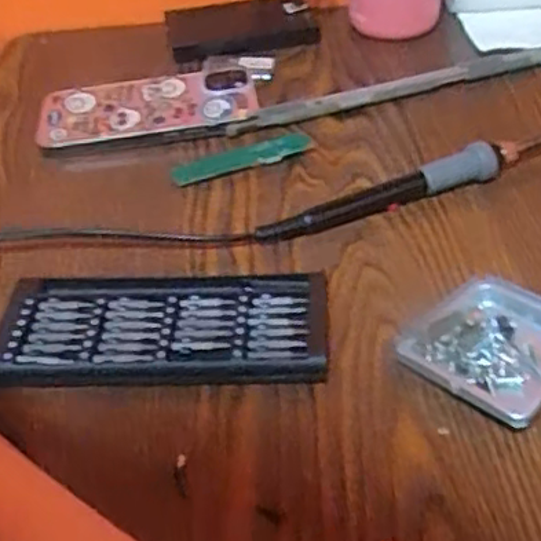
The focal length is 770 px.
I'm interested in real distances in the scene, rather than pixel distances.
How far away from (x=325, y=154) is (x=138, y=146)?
0.120 metres

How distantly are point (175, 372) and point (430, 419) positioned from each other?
0.376 feet

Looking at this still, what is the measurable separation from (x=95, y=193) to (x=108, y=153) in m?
0.032

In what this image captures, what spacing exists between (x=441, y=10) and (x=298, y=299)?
302mm

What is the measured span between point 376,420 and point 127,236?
175 mm

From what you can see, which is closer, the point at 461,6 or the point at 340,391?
the point at 340,391

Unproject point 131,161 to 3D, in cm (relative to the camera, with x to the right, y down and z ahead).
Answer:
(-8.9, -7.0, 49.7)

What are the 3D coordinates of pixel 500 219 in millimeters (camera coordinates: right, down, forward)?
(127, -28, 419)

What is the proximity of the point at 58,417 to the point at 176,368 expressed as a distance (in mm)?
58

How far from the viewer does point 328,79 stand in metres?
0.535

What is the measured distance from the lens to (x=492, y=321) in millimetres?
355

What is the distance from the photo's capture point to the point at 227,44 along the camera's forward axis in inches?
21.97

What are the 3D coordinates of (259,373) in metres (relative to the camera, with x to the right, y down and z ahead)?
(-0.005, 0.046, 0.345)

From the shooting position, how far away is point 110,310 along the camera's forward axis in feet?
1.218

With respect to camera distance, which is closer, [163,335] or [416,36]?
[163,335]

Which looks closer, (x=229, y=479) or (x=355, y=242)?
(x=229, y=479)

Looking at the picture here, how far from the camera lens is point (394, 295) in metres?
0.386

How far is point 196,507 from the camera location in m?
0.318

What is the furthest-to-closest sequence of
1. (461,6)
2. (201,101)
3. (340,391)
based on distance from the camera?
(461,6), (201,101), (340,391)

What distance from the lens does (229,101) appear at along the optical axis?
0.491 metres

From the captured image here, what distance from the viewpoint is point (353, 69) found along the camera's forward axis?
556mm

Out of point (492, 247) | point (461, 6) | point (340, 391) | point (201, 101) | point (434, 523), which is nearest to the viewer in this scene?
point (434, 523)

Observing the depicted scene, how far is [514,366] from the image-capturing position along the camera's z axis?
333mm
